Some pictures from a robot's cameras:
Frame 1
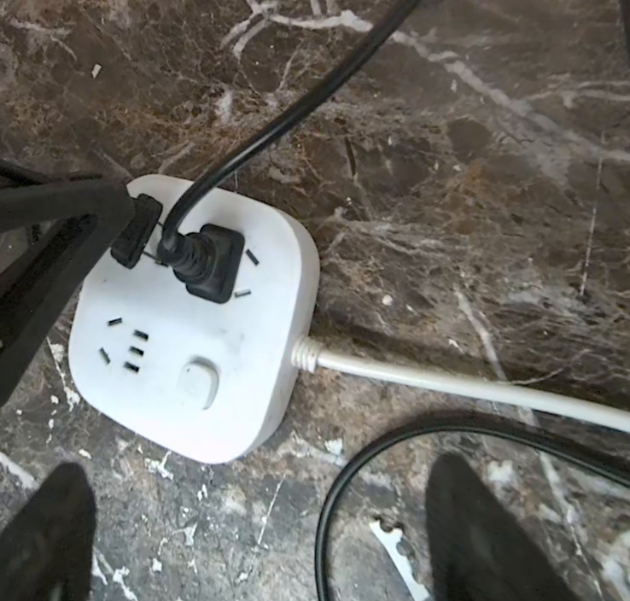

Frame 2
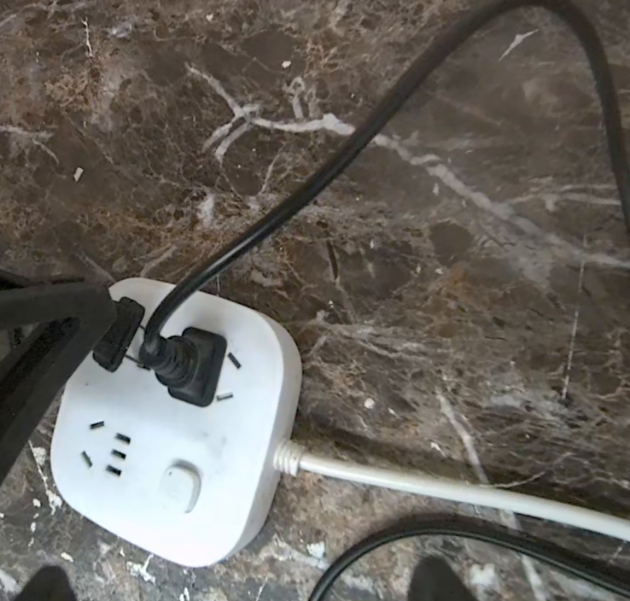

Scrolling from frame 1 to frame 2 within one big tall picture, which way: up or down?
up
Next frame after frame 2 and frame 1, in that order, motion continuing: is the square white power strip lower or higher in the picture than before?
higher
